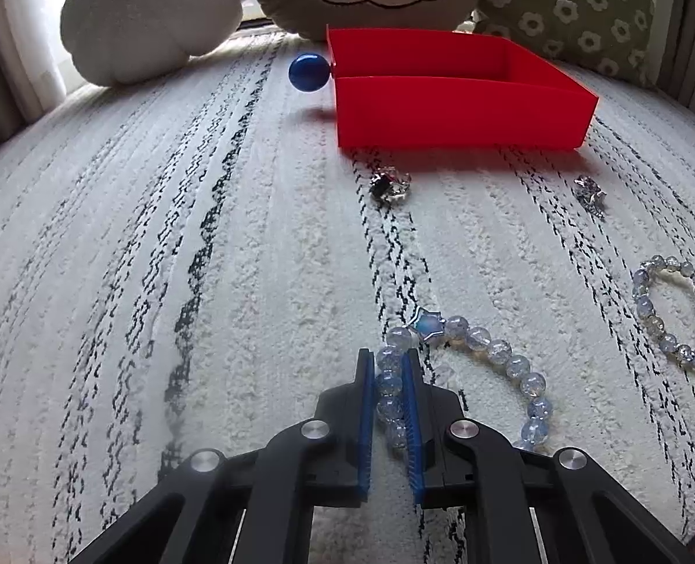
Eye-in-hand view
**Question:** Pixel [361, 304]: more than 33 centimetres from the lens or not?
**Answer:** no

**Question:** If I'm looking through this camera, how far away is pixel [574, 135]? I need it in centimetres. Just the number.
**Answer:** 22.2

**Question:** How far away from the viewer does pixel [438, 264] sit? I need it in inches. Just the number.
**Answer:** 6.5

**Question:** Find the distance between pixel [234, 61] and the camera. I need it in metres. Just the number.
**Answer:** 0.419

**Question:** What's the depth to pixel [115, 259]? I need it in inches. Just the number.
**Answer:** 7.0

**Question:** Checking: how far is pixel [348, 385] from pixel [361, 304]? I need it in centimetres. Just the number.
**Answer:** 5.6

